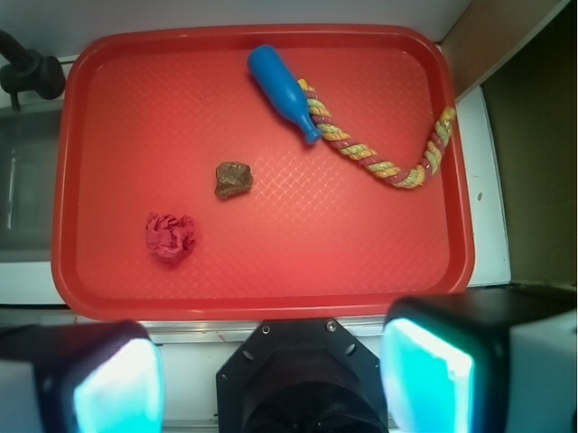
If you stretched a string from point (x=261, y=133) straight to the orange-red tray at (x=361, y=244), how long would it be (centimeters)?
15.1 cm
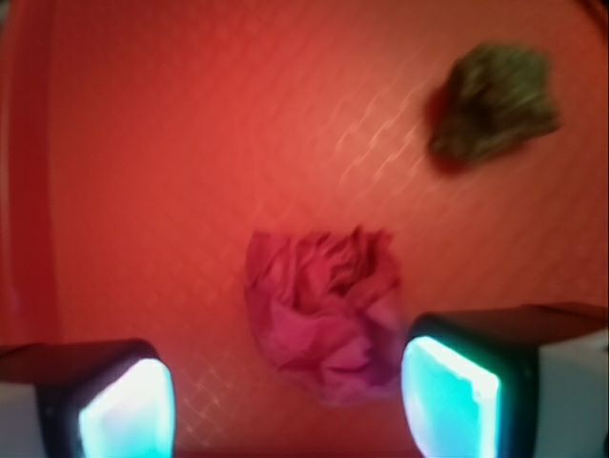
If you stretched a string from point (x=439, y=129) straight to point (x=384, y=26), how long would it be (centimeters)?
4.2 cm
